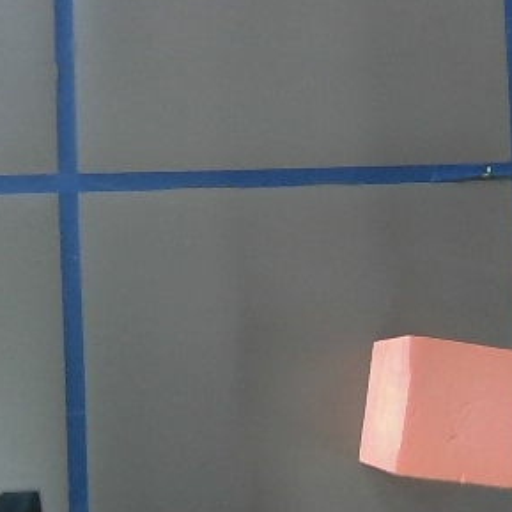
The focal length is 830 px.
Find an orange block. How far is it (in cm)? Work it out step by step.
Pixel: (447, 401)
Edges: (438, 479), (455, 342)
Span in the image = sqrt((455 - 438)^2 + (479 - 342)^2) = 138 px
Real span: about 6.1 cm
Distance from the camera = focal length * real span / span in the image = 830 * 6.1 / 138 = 36.7 cm
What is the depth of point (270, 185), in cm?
43.3
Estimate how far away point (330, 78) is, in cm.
44.1
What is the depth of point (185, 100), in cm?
43.3
